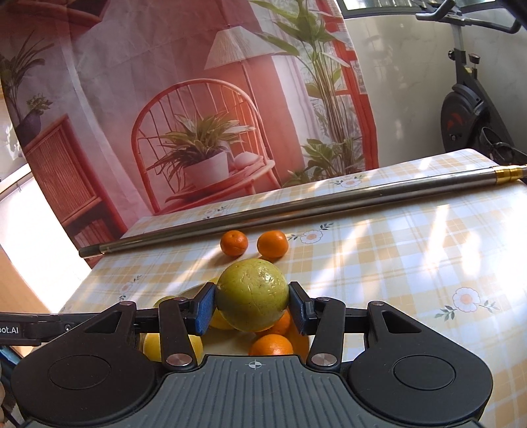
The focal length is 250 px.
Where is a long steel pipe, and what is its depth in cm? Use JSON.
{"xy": [427, 186], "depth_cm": 28.8}
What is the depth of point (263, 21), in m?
0.581
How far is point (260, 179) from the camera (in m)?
0.809
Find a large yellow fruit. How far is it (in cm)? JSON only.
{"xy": [251, 296], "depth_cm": 12.3}
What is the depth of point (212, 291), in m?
0.128
